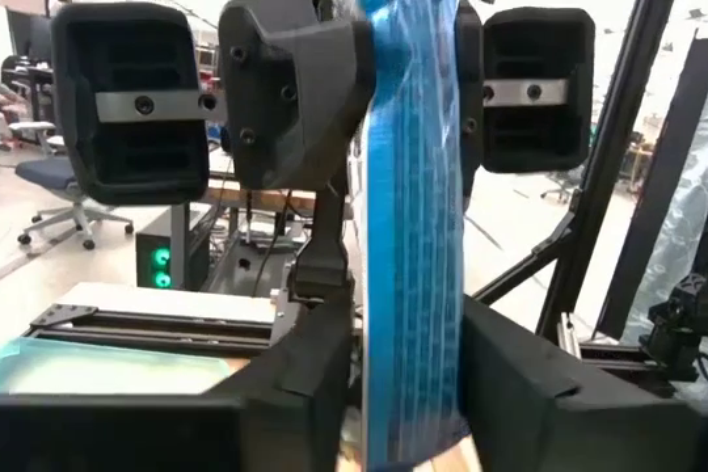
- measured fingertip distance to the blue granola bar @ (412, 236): 3 cm.
